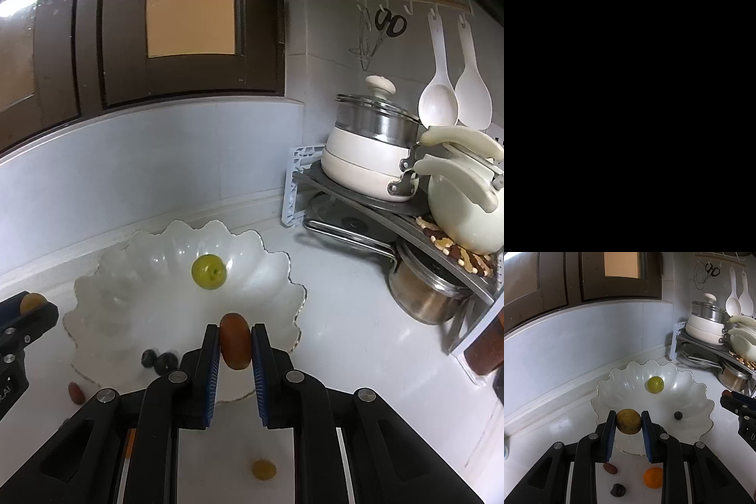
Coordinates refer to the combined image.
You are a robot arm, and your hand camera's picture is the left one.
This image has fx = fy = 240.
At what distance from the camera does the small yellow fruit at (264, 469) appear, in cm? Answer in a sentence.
The small yellow fruit at (264, 469) lies at roughly 14.8 centimeters from the camera.
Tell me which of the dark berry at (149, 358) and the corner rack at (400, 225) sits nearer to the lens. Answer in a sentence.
In the comparison between the dark berry at (149, 358) and the corner rack at (400, 225), the closer to the camera is the dark berry.
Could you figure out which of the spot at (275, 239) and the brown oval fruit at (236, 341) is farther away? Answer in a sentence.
Ranking the spot at (275, 239) and the brown oval fruit at (236, 341) by depth, the farther comes out as the spot at (275, 239).
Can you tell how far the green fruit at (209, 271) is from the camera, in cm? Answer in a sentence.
The green fruit at (209, 271) is at a depth of 31.3 centimeters.
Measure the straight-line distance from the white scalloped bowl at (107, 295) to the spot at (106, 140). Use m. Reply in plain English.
Straight-line distance, the white scalloped bowl at (107, 295) to the spot at (106, 140): 0.226 meters.
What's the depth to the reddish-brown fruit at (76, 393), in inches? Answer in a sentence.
The z-distance from the camera to the reddish-brown fruit at (76, 393) is 7.3 inches.
